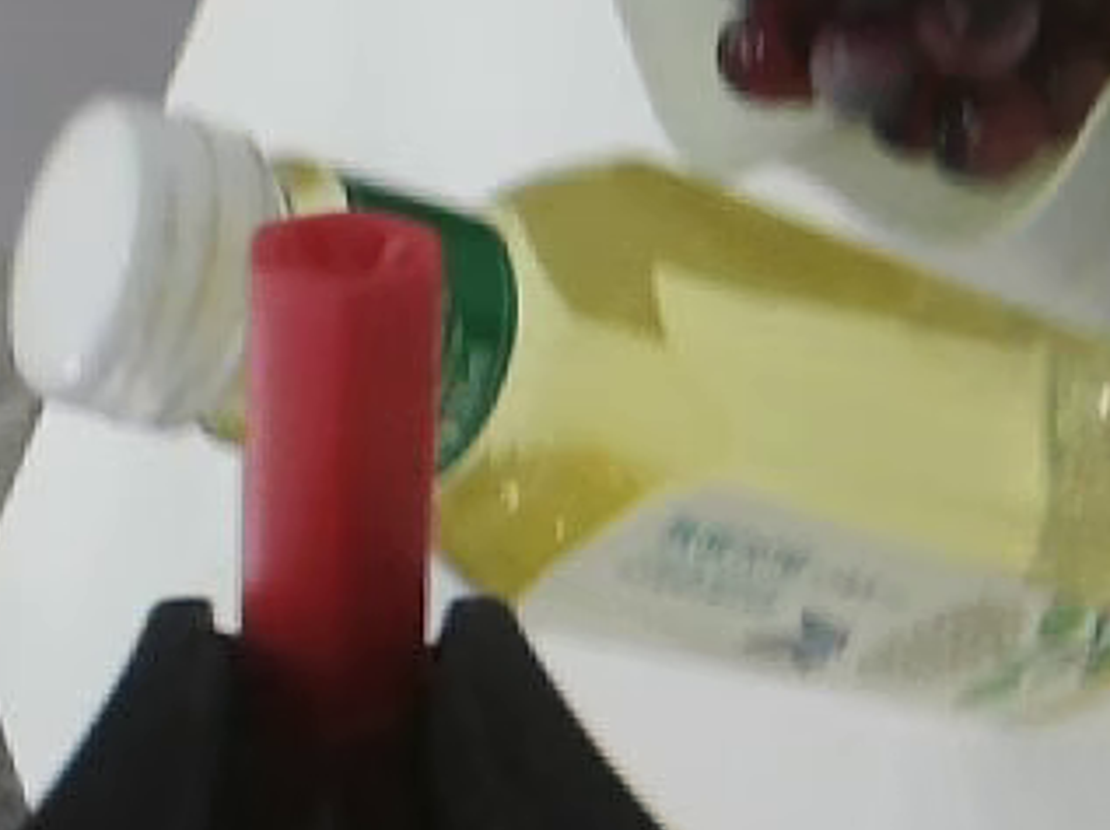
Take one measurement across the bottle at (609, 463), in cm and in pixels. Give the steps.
True size ≈ 7.1 cm
Opposite edges: (575, 633), (668, 173)
Size in the image = √((668 − 575)² + (633 − 173)²) = 469 px
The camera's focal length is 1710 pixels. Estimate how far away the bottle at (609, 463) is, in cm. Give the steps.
Depth = focal length × true size ÷ size in the image = 1710 × 7.1 ÷ 469 = 25.9 cm
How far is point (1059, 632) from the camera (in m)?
0.284
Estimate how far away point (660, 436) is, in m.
0.236
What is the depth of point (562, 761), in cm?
9.3
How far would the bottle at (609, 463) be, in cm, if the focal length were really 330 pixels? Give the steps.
Depth = focal length × true size ÷ size in the image = 330 × 7.1 ÷ 469 = 5.0 cm
